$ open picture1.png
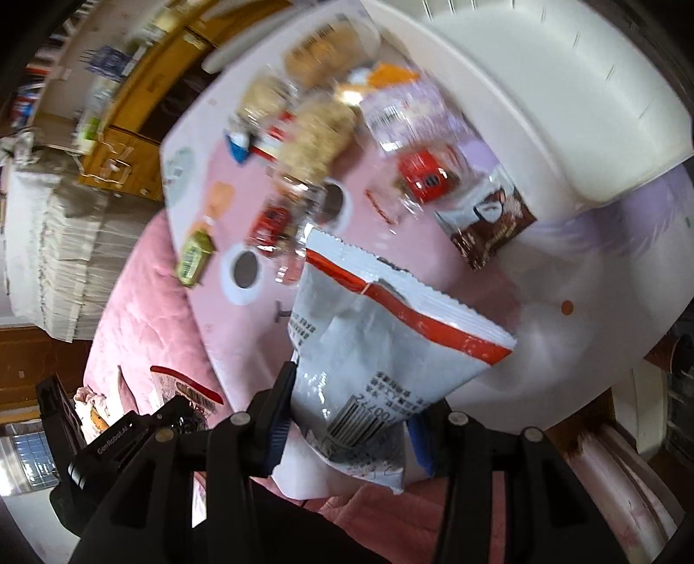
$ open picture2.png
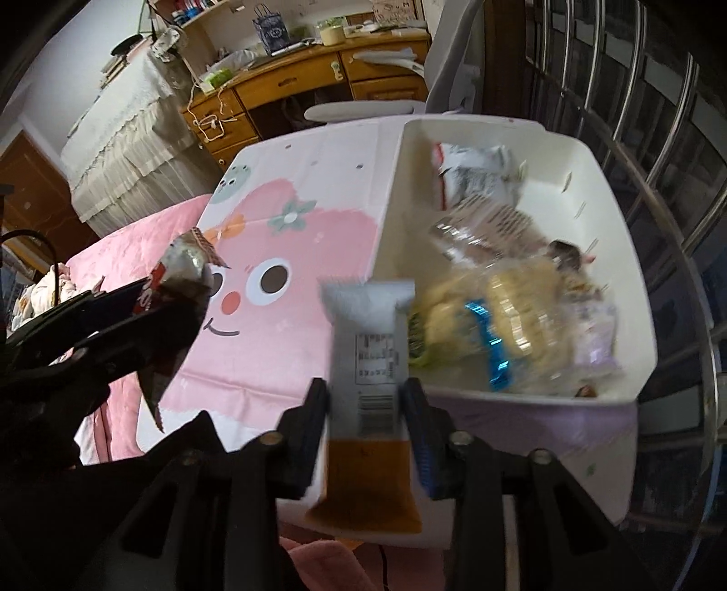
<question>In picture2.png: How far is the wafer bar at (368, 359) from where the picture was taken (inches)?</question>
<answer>The distance between the lens and the wafer bar at (368, 359) is 4.7 inches.</answer>
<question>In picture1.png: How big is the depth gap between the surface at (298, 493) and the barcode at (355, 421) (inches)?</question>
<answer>Measured from the camera, the surface at (298, 493) sits behind the barcode at (355, 421) by 7.3 inches.</answer>
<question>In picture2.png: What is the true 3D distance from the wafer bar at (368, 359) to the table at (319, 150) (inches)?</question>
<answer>The straight-line distance between the wafer bar at (368, 359) and the table at (319, 150) is 18.2 inches.</answer>
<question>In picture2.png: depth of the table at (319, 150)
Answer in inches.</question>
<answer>The camera is separated from the table at (319, 150) by 17.5 inches.</answer>
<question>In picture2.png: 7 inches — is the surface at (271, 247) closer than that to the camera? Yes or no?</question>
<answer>No.</answer>
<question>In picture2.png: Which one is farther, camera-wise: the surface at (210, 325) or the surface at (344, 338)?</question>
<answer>Measured from the camera, the farther of the surface at (210, 325) and the surface at (344, 338) is the surface at (210, 325).</answer>
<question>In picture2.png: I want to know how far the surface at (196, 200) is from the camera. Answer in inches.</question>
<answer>The distance between the lens and the surface at (196, 200) is 27.9 inches.</answer>
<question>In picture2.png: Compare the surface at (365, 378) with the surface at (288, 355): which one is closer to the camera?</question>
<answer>Depth-wise, of the surface at (365, 378) and the surface at (288, 355), the nearer is the surface at (365, 378).</answer>
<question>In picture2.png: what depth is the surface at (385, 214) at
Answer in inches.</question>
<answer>The surface at (385, 214) is at a depth of 8.9 inches.</answer>
